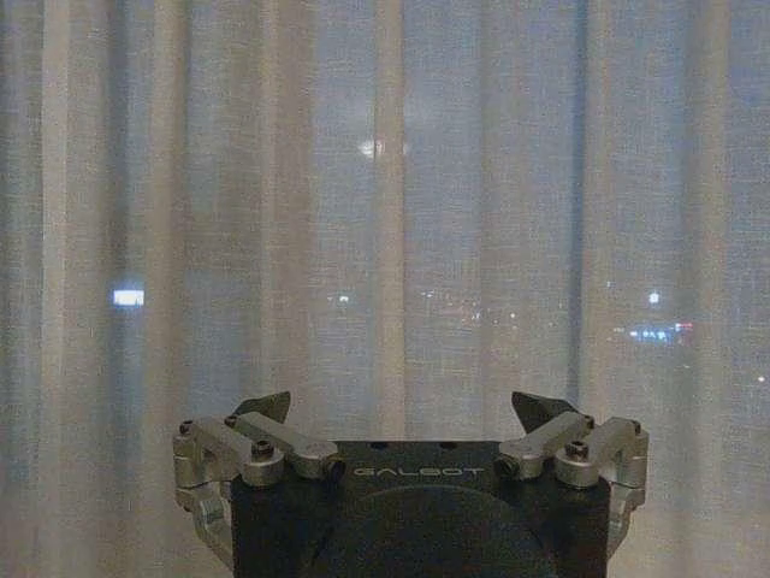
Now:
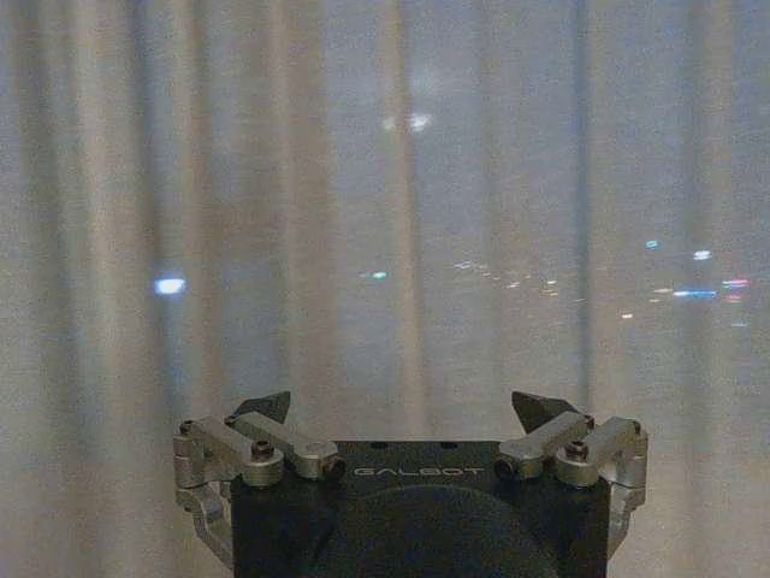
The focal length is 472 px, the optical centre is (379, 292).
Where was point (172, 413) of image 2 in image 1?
[123, 438]
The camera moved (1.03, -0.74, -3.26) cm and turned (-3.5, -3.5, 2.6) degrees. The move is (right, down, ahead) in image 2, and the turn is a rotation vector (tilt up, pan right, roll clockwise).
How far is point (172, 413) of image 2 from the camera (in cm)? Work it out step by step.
Match in image 1: (123, 438)
Lens distortion: small
Without the rotation = (123, 438) rotated by (3.5, 3.5, -2.6) degrees = (169, 413)
Disparity in x = 169 − 172 = -3 px, too small to triangulate
Estimated depth ≈ 49.8 cm
